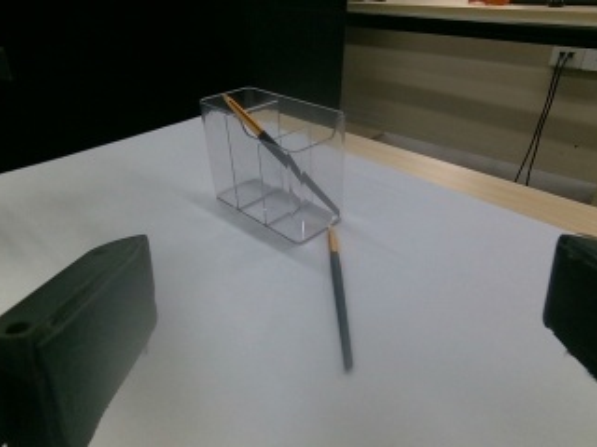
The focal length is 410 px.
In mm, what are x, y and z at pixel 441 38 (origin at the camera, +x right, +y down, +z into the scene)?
(495, -644, 1384)

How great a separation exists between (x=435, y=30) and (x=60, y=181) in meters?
1.112

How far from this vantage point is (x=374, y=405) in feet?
0.709

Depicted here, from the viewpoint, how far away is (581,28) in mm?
878

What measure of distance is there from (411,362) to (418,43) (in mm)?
1460

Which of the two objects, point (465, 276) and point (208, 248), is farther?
point (208, 248)

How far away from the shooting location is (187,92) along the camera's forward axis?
103.5 centimetres

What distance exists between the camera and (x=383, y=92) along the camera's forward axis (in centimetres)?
163.2

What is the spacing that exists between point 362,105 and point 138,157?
1365 mm

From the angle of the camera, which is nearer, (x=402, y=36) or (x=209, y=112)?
(x=209, y=112)

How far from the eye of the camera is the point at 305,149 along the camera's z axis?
0.993 ft

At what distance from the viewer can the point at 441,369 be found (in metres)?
0.232

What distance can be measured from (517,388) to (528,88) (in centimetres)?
132.8

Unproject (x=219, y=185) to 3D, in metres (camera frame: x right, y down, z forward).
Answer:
(-0.077, -0.037, 0.400)

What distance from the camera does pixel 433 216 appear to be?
37.0 cm

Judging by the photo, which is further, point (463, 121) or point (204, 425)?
point (463, 121)

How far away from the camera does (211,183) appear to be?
44.5cm

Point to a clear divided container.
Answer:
[277, 168]
